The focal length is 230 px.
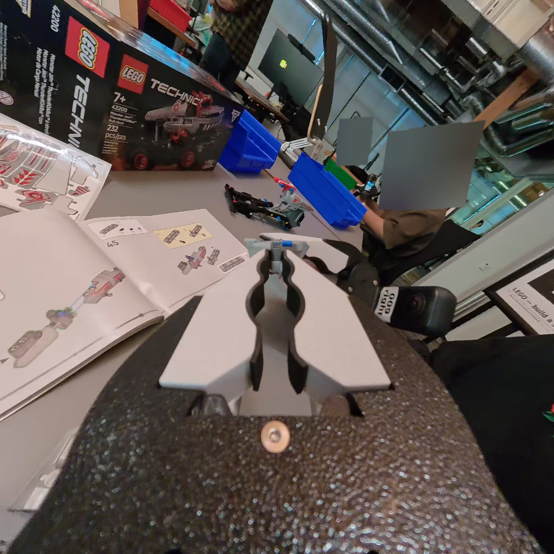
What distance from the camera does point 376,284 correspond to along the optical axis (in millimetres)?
274

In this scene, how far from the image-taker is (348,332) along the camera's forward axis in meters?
0.080

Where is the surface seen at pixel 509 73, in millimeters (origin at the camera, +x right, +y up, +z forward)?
(3107, 2715, 3100)

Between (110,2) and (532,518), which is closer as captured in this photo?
(532,518)

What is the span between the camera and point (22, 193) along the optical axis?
0.700 ft

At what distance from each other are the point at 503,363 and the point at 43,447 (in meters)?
0.421

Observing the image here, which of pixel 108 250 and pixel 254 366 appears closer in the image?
pixel 254 366

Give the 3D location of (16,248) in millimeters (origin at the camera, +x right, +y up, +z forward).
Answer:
(-185, 20, 165)

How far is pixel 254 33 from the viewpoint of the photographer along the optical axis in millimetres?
2132

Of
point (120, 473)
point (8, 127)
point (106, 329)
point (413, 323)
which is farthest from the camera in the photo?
point (8, 127)

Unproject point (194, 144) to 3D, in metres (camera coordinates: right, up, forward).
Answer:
(-0.142, 0.228, 0.401)

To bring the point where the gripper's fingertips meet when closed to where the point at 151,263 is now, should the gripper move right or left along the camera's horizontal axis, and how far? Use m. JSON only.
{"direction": "left", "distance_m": 0.132}

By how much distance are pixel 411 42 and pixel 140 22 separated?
19.139 ft

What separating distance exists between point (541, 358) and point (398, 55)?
6687 millimetres

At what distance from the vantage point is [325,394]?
68mm

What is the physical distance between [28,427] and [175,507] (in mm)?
154

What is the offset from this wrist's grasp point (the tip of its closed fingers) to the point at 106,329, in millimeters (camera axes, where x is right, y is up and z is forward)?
(-120, -52, 11)

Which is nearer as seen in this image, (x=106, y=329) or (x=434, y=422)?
(x=434, y=422)

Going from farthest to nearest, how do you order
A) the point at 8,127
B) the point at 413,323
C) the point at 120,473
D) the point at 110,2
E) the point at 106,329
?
the point at 110,2 > the point at 8,127 > the point at 413,323 > the point at 106,329 > the point at 120,473

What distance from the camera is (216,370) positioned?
0.221 feet

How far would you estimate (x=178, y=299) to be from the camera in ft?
0.767

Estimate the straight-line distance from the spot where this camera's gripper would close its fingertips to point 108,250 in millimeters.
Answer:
175

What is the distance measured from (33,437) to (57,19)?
324mm

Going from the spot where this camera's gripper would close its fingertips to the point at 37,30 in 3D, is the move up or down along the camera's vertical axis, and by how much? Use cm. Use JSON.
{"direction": "up", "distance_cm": 20.1}

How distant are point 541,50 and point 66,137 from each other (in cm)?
415.8

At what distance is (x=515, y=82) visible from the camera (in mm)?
2807

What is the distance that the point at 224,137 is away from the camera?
1.497ft
